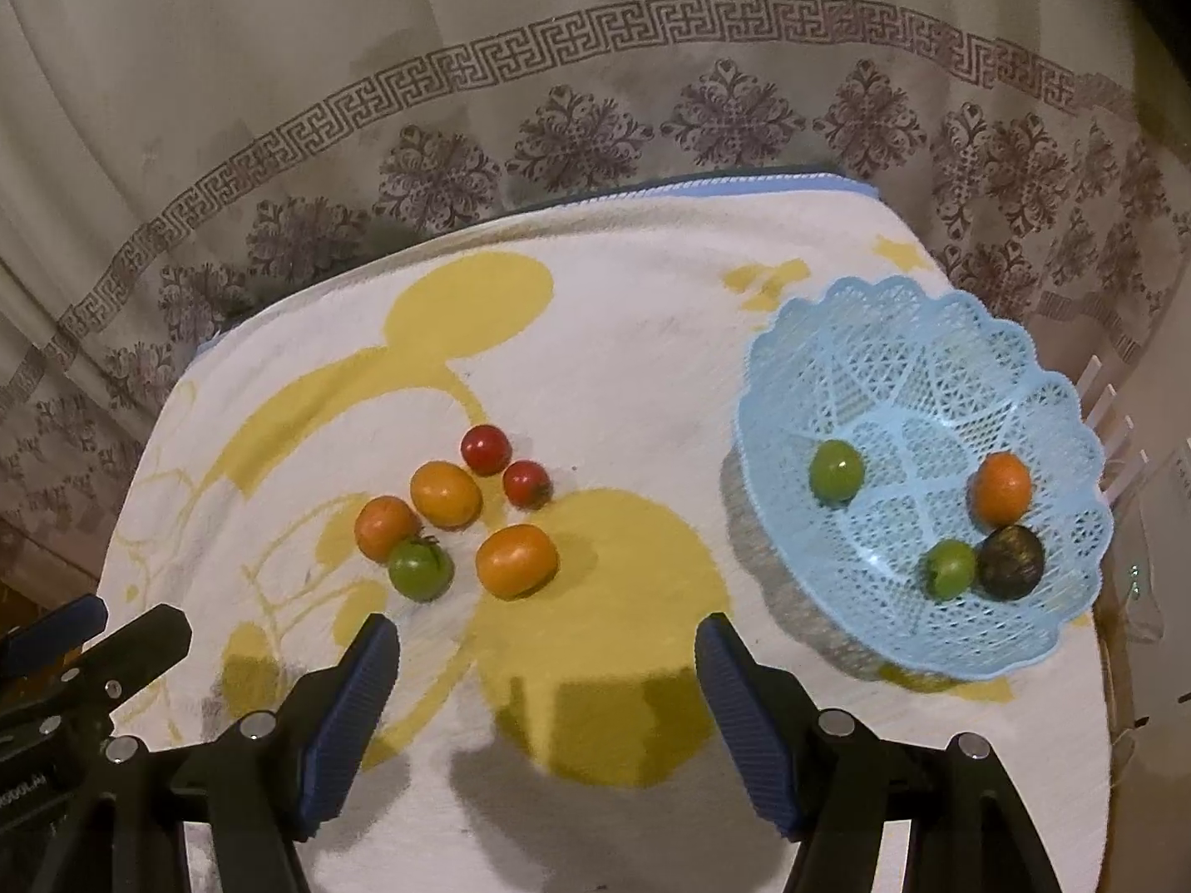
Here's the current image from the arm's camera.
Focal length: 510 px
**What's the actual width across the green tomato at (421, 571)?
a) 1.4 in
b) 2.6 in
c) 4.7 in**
a)

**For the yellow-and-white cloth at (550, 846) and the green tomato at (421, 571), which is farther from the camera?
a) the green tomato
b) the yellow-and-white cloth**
a)

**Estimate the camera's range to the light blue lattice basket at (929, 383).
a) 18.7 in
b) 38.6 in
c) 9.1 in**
c)

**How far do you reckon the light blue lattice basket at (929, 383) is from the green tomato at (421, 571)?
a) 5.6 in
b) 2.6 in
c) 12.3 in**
c)

